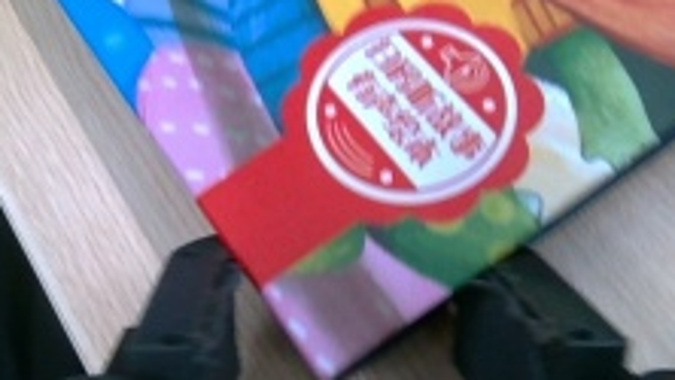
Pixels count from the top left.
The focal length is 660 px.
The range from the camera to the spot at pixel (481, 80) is 8.9 cm.
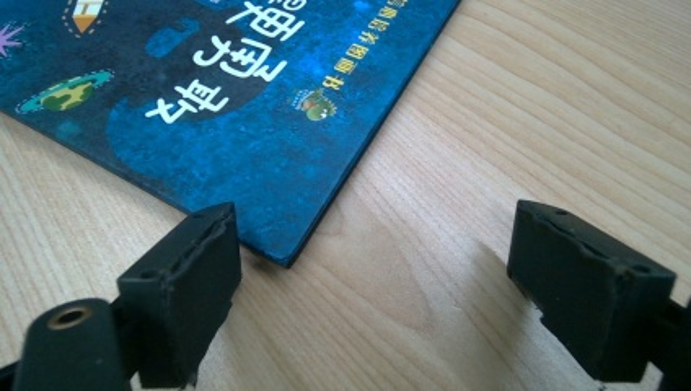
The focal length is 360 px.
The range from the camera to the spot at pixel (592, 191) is 11.5 cm.
